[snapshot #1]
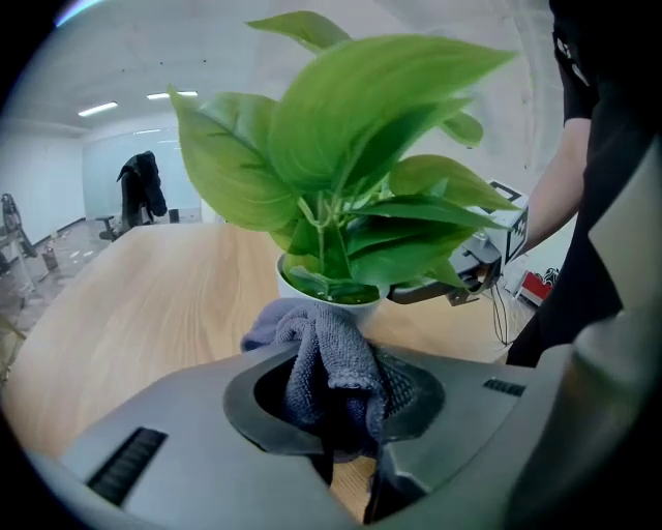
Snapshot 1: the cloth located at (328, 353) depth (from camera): 3.1 in.
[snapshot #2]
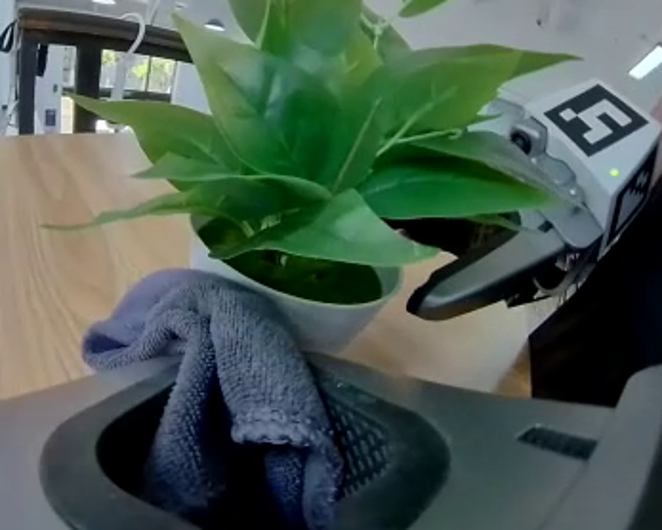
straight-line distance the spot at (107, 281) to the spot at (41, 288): 2.1 in.
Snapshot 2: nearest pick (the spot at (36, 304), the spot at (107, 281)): The spot at (36, 304).
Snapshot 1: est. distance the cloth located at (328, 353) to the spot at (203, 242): 18.6 in.
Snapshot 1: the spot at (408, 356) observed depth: 3.1 in.
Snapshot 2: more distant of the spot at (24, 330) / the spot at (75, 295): The spot at (75, 295).
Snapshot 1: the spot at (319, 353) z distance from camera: 3.2 in.
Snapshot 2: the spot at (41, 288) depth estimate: 5.7 in.
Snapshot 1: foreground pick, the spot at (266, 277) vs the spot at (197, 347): The spot at (197, 347).
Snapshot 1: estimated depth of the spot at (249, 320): 7.6 in.
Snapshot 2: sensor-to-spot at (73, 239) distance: 7.8 in.
